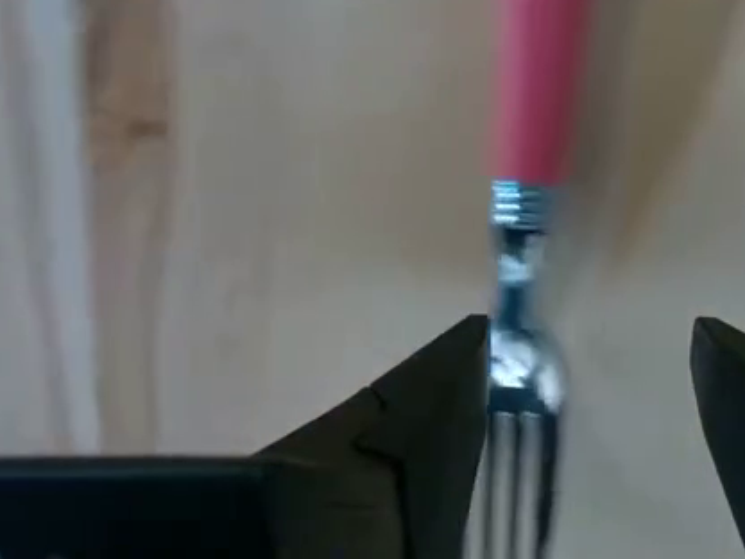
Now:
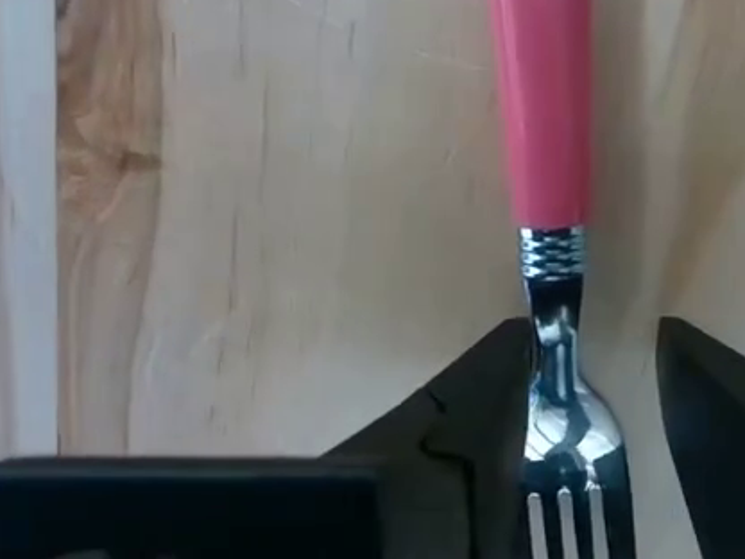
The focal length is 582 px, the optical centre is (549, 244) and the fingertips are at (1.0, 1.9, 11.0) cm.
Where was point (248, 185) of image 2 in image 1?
[243, 144]
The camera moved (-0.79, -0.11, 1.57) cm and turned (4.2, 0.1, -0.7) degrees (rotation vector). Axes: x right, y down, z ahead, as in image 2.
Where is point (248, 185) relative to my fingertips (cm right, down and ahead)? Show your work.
Match in image 1: (243, 144)
Lens distortion: small
Without the rotation = (243, 144) rotated by (-4.2, -0.1, 0.7) degrees = (246, 184)
Shift in x = 246 − 248 = -2 px, too small to triangulate
Depth by eye ≈ 9.2 cm
Right of the camera = (x − centre x) × depth / focal length = (248 − 549) × 9.2 / 582 = -4.8 cm
Down from the camera = (y − centre y) × depth / focal length = (185 − 244) × 9.2 / 582 = -0.9 cm
Offset = (right, down, depth) − fingertips = (-4.8, -0.9, 9.2) − (1.0, 1.9, 11.0) = (-5.8, -2.8, -1.8) cm
If I closed now, would that point be between the fingertips? no
